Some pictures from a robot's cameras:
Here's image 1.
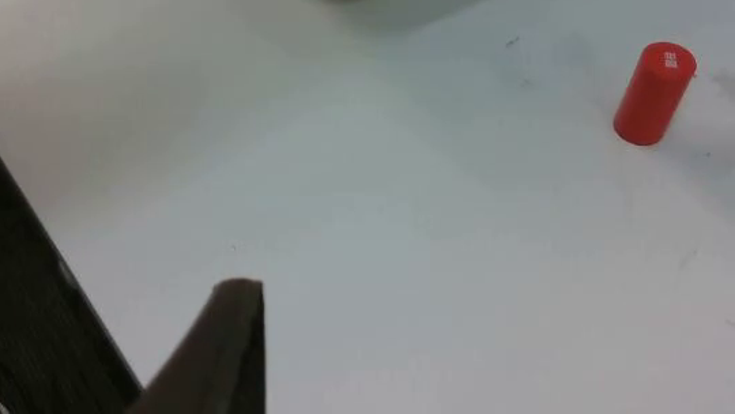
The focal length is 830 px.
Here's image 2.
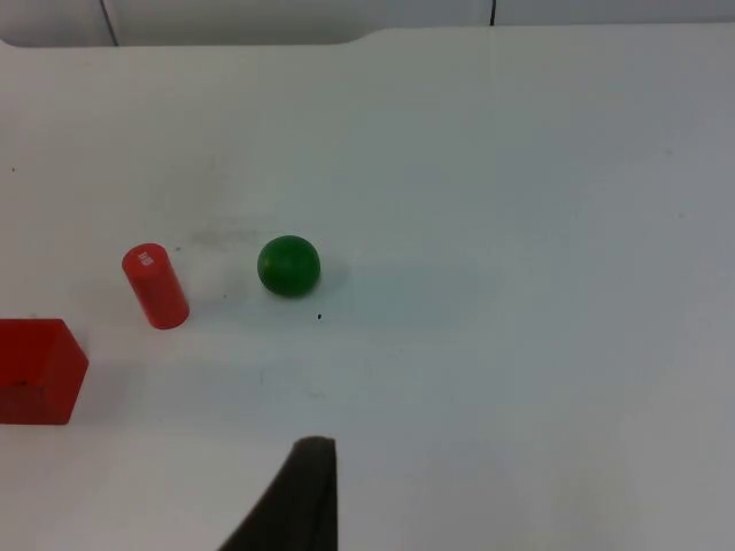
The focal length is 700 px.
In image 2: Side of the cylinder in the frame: left.
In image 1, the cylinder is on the right.
